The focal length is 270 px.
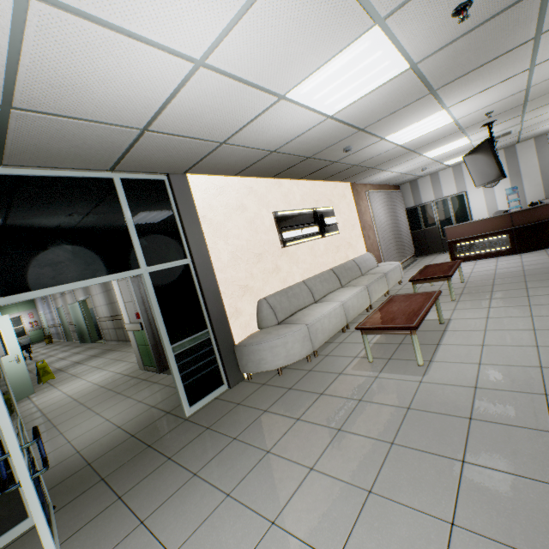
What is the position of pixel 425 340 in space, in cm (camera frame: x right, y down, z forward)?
(220, 97, 399)

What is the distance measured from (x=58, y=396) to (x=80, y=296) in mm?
7972

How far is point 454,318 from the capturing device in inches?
177

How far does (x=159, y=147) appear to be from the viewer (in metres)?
3.11

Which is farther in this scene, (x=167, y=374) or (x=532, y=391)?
(x=167, y=374)

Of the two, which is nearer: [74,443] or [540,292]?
[74,443]

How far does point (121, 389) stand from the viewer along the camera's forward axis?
5465 mm

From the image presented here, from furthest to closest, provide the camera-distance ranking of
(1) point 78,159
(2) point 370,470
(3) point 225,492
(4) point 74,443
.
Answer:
(4) point 74,443 > (1) point 78,159 > (3) point 225,492 > (2) point 370,470

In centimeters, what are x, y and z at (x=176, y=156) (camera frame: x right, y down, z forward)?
(-124, -148, 345)

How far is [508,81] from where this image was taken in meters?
3.94

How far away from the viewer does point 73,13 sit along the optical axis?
4.81ft

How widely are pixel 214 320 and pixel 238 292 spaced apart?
69cm

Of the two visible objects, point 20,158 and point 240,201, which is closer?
point 20,158

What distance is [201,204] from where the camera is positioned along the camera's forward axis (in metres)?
4.28

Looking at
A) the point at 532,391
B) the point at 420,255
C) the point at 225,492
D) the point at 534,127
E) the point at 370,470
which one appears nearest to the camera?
the point at 370,470

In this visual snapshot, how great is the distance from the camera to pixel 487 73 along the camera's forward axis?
348 cm

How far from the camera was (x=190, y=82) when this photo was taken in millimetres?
2209

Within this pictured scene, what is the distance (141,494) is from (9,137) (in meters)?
3.29

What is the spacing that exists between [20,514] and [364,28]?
503 cm

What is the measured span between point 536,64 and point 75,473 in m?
7.64

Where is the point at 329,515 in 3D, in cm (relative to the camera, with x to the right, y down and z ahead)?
(37, 162, 184)

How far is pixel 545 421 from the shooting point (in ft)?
6.93

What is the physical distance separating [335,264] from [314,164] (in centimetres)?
266
